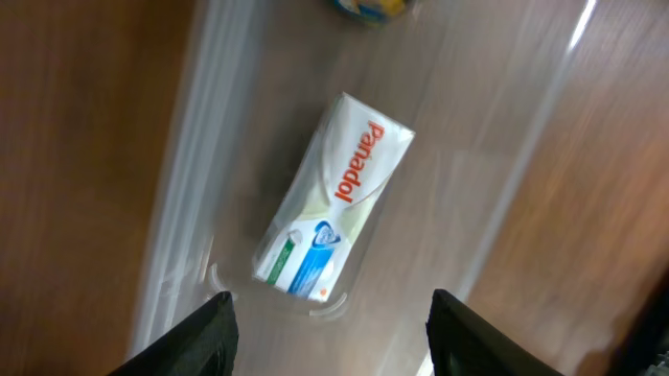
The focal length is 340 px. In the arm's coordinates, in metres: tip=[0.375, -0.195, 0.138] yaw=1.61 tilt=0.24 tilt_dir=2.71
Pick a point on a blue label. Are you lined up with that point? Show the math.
Blue label: at (326, 240)
Going straight down, the gripper lands at: (314, 203)
Error right in the picture ~ 0.007 m
Error up in the picture ~ -0.023 m
Picture right, in the arm's axes = (cos(yaw), sin(yaw)) = (cos(1.61), sin(1.61)) = (-0.039, 0.999)
Picture up, in the arm's axes = (-sin(yaw), cos(yaw)) = (-0.999, -0.039)
Move = error right * picture right + error up * picture up = 0.007 * (-0.039, 0.999) + (-0.023) * (-0.999, -0.039) = (0.023, 0.008) m
Target = tip + move = (0.375, -0.195) + (0.023, 0.008) = (0.398, -0.187) m
Length of the move = sqrt(0.023**2 + 0.008**2) = 0.024 m
Lined up (within 0.02 m)? 0.024 >= 0.02, so no
